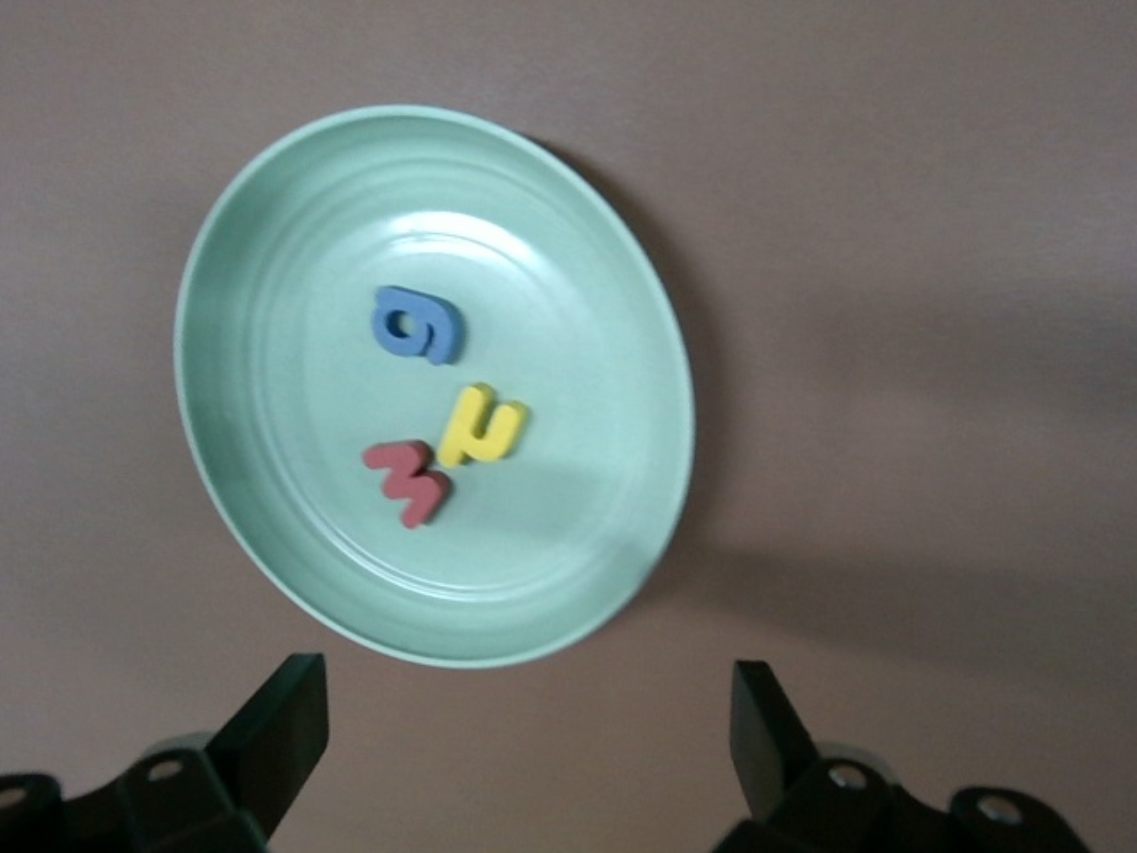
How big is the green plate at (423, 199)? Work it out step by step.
True size ≈ 19.5 cm
Edges: (304, 127), (564, 646)
Apparent size = √((564 - 304)² + (646 - 127)²) = 580 px
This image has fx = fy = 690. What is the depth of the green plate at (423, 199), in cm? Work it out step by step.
Depth = focal length × true size / apparent size = 690 × 19.5 / 580 = 23.2 cm
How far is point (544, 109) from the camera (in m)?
0.226
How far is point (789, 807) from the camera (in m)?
0.097
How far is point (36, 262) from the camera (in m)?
0.304
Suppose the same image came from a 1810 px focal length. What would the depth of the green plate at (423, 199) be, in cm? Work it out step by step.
Depth = focal length × true size / apparent size = 1810 × 19.5 / 580 = 60.9 cm
